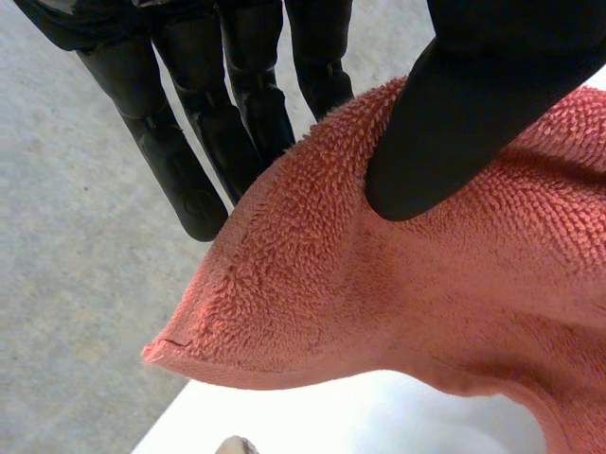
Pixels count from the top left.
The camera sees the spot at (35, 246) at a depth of 518 mm.
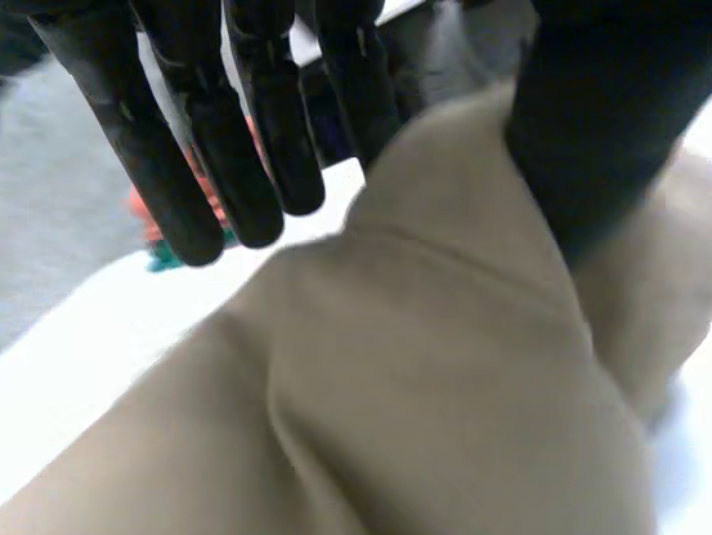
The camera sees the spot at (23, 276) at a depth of 631 mm.
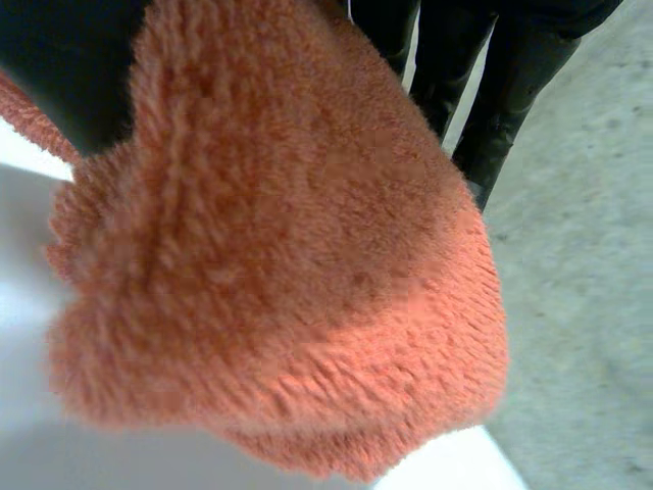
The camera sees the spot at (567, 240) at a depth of 486 mm.
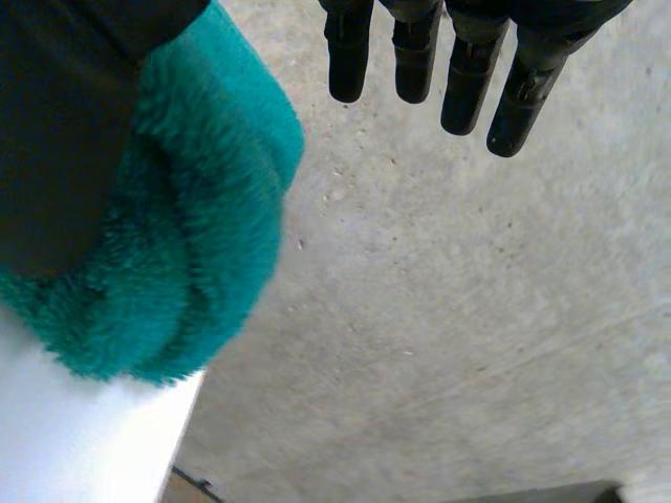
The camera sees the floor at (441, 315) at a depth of 650 mm.
